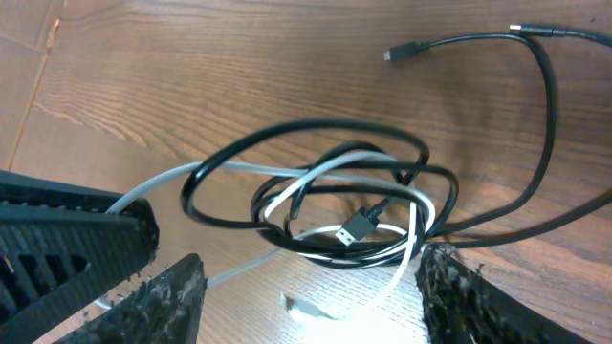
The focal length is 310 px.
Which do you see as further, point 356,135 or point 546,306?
point 356,135

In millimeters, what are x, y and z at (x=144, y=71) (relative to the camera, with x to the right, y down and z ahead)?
(-244, -154, 476)

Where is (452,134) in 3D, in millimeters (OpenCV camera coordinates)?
(110, -27, 228)

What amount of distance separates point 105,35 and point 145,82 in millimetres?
206

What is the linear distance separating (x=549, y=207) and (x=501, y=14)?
14.2cm

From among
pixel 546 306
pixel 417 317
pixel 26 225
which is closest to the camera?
pixel 26 225

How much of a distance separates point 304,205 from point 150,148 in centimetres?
26.4

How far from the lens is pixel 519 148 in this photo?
20.5 centimetres

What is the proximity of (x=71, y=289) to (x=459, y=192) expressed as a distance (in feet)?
0.726

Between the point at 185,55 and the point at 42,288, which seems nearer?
the point at 42,288

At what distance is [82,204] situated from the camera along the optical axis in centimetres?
8.6

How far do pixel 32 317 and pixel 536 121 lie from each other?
10.42 inches

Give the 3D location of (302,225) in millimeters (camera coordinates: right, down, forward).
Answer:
(0, 50, 281)

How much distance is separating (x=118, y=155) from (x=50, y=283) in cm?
45.2

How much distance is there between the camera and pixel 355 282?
0.247m

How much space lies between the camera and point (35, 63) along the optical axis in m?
0.708

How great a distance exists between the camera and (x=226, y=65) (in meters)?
0.377

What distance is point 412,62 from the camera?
255 mm

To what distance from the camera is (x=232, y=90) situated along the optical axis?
36.3 centimetres

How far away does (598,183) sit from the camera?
0.595 ft

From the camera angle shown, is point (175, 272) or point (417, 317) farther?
point (417, 317)

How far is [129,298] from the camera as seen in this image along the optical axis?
0.068 m

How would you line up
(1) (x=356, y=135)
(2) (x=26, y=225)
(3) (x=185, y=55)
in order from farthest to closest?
(3) (x=185, y=55) > (1) (x=356, y=135) > (2) (x=26, y=225)
